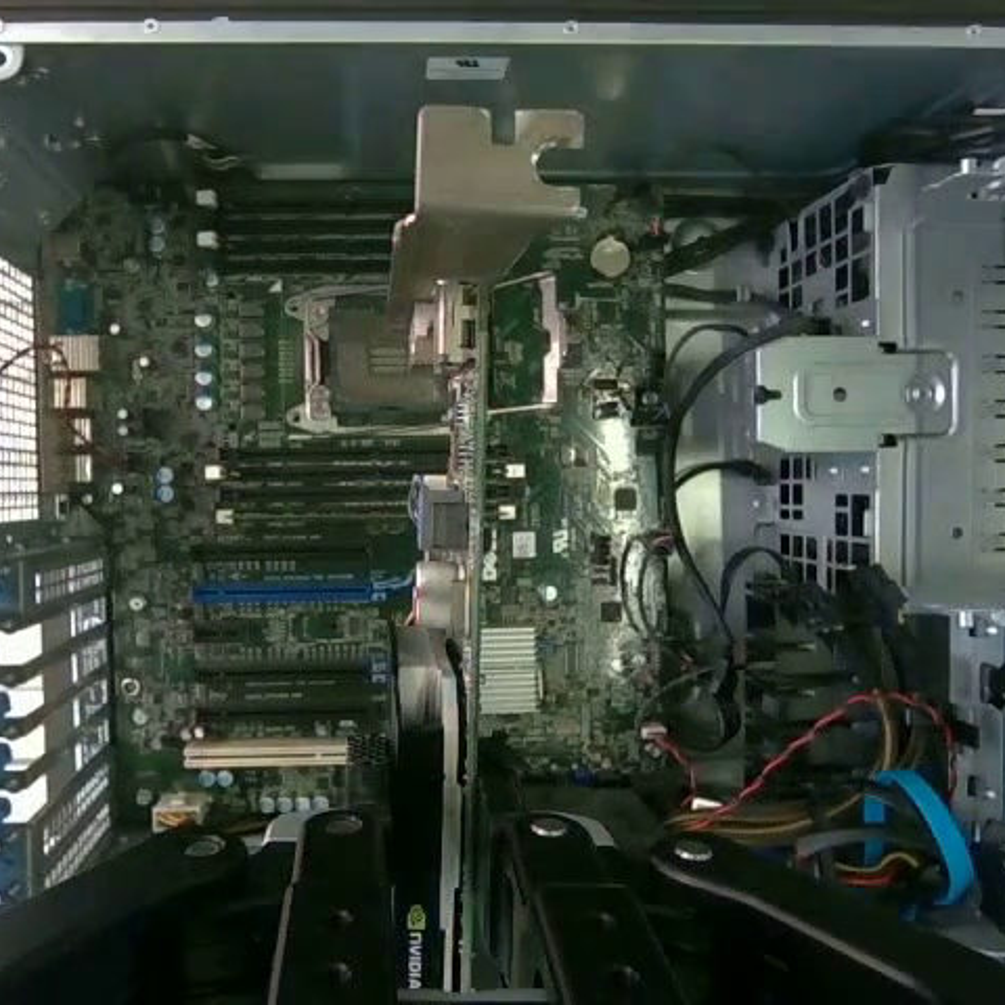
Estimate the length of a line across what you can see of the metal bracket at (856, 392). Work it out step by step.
Actual span ≈ 4.8 cm
Edges: (856, 338), (856, 451)
Apparent span = 451 - 338 = 113 px
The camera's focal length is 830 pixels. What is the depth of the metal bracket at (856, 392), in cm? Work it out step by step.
Distance = focal length * actual span / apparent span = 830 * 4.8 / 113 = 35.3 cm
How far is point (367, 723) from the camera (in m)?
0.422
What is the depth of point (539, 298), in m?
0.419
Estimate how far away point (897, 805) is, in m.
0.321
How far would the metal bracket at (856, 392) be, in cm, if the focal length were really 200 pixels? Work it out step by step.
Distance = focal length * actual span / apparent span = 200 * 4.8 / 113 = 8.5 cm
